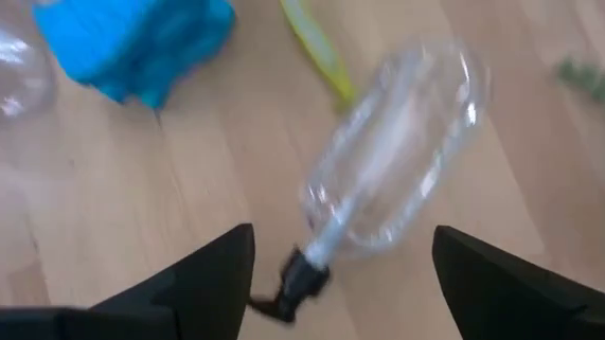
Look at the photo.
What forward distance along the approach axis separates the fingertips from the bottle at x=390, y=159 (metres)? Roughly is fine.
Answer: 0.10 m.
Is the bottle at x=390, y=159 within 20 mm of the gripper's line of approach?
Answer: No
